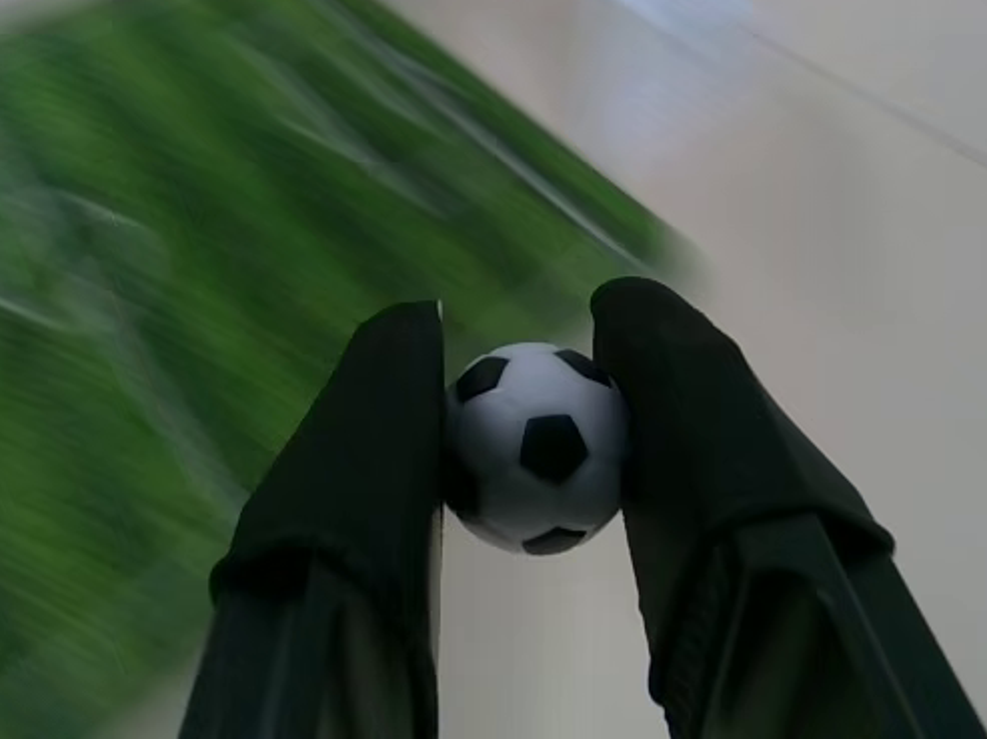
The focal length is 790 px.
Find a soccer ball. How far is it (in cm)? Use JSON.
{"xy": [533, 447], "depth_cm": 7.6}
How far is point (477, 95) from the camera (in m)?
0.234
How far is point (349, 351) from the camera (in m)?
0.081
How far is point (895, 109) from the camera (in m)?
0.251
